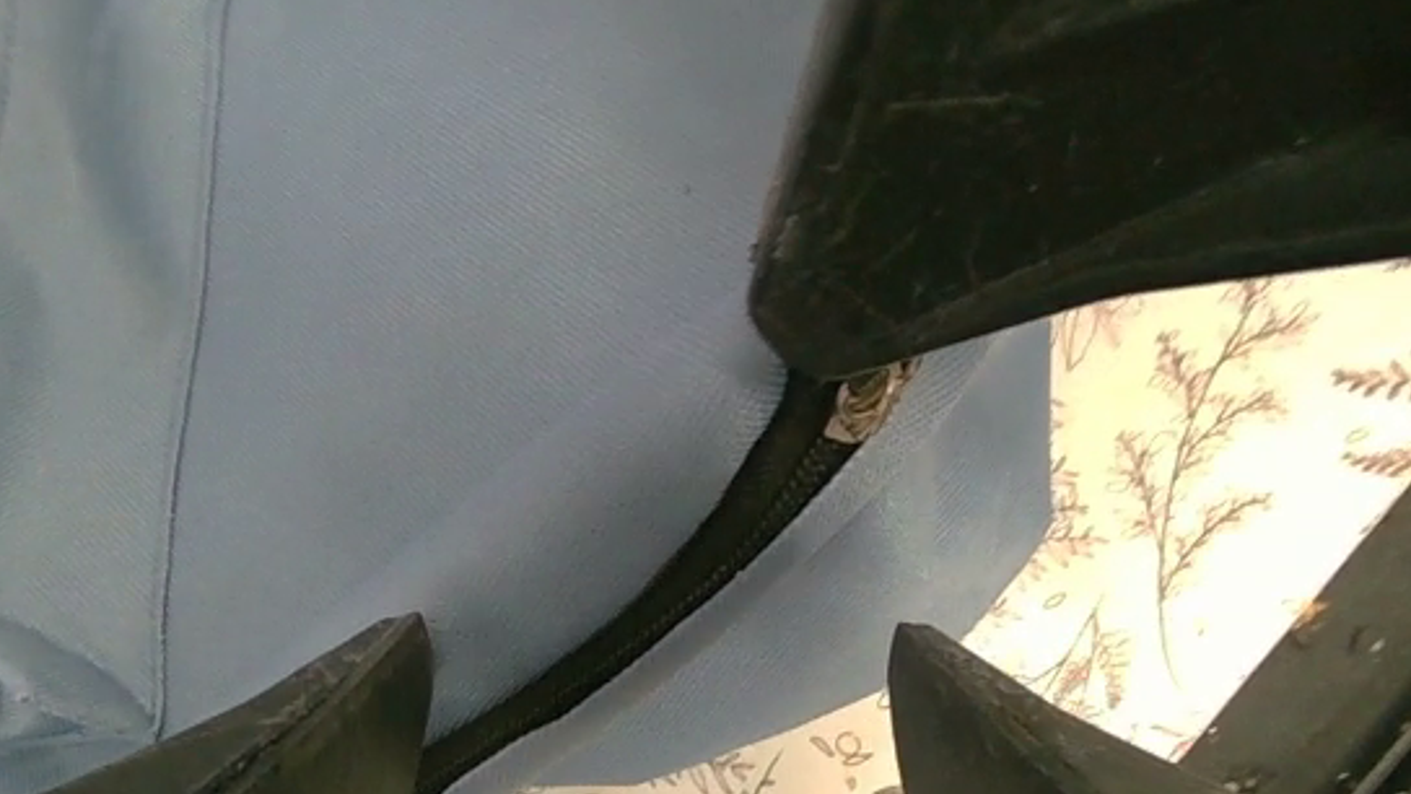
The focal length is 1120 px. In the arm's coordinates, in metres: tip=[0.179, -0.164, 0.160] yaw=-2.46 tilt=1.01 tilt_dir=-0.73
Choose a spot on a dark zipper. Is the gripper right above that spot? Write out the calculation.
Dark zipper: at (696, 564)
Going straight down, the gripper lands at: (643, 645)
Gap right in the picture ≈ 0.008 m
Gap up in the picture ≈ 0.010 m
Picture right, in the arm's axes = (cos(yaw), sin(yaw)) = (cos(-2.46), sin(-2.46)) = (-0.777, -0.630)
Picture up, in the arm's axes = (-sin(yaw), cos(yaw)) = (0.630, -0.777)
Move = gap right × picture right + gap up × picture up = 0.008 × (-0.777, -0.630) + 0.010 × (0.630, -0.777) = (0.000, -0.013) m
New position = tip + move = (0.179, -0.164) + (0.000, -0.013) = (0.179, -0.177) m
Length of the move = √(0.000² + (-0.013)²) = 0.013 m
Lined up (within 0.02 m)? 0.013 < 0.02, so yes
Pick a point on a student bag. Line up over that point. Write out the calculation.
Student bag: at (333, 263)
Going straight down, the gripper lands at: (643, 645)
Gap right in the picture ≈ -0.073 m
Gap up in the picture ≈ 0.072 m
Picture right, in the arm's axes = (cos(yaw), sin(yaw)) = (cos(-2.46), sin(-2.46)) = (-0.777, -0.630)
Picture up, in the arm's axes = (-sin(yaw), cos(yaw)) = (0.630, -0.777)
Move = gap right × picture right + gap up × picture up = -0.073 × (-0.777, -0.630) + 0.072 × (0.630, -0.777) = (0.102, -0.010) m
New position = tip + move = (0.179, -0.164) + (0.102, -0.010) = (0.281, -0.174) m
Length of the move = √(0.102² + (-0.010)²) = 0.102 m
Lined up before the move (within 0.02 m)? 0.102 ≥ 0.02, so no
